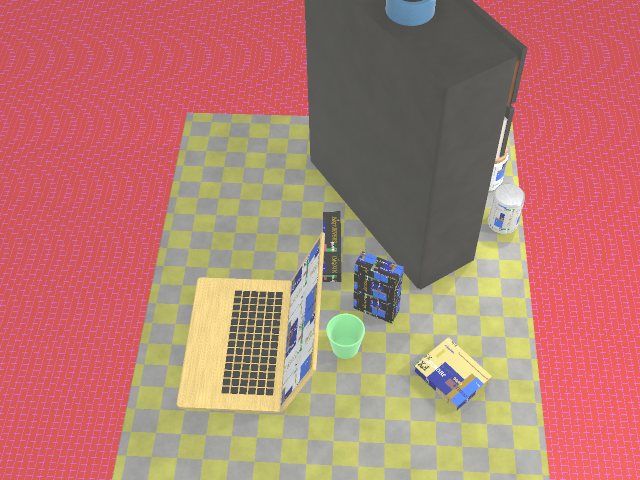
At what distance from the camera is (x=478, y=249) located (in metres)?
2.109

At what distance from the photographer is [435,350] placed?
1.920 meters

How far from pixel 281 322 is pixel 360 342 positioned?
200mm

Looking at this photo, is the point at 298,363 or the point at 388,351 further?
the point at 388,351

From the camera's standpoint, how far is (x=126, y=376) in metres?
2.921

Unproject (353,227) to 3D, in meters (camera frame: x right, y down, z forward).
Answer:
(0.082, -0.031, 2.155)

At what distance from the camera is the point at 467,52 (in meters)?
1.589

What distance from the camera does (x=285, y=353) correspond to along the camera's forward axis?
1.927 meters

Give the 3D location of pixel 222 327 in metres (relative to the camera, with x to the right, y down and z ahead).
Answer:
(-0.220, 0.197, 1.976)

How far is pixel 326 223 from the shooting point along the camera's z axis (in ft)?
6.946

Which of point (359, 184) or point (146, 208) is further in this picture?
point (146, 208)

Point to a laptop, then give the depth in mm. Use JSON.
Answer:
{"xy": [253, 340], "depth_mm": 1955}

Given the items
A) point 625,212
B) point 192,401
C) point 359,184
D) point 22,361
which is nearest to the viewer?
point 192,401

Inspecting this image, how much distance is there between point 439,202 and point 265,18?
96.38 inches

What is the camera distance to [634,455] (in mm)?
2728

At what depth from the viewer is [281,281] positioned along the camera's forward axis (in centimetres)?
204.9

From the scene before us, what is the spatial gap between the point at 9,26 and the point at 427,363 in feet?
9.671

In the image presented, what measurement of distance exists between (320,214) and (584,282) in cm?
134.2
